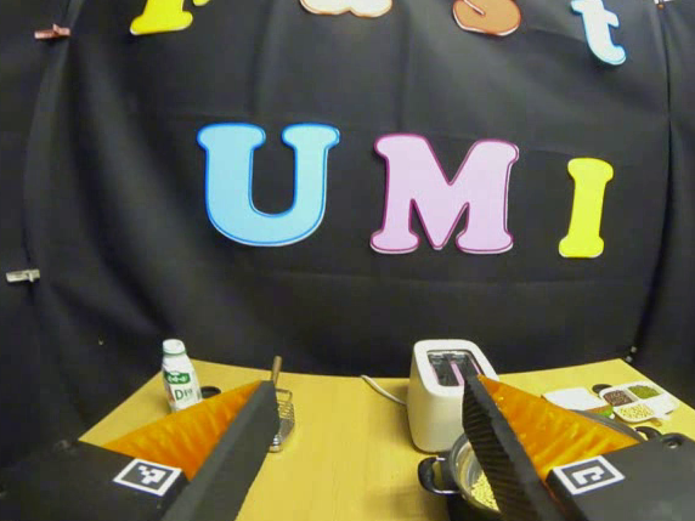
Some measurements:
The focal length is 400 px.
Checking: how far is the white toaster at x=450, y=394 from my camera right now? [inches] Leave out the unit.
21.0
What's the distance from my viewpoint to the small white bottle at x=181, y=374? [inches] Leave out the unit.
23.4
What's the range from the camera to the spot at x=424, y=492? [inches] Leave out the unit.
19.0
How far is the white toaster at x=450, y=394 from the small white bottle at x=181, y=374? [inches] Leave out the unit.
16.9
Is the gap between the camera and the spot at x=648, y=26 smaller than 20 inches?
No.
Of the two, the spot at x=171, y=134 and the spot at x=501, y=447, which one is farther back?
spot at x=171, y=134
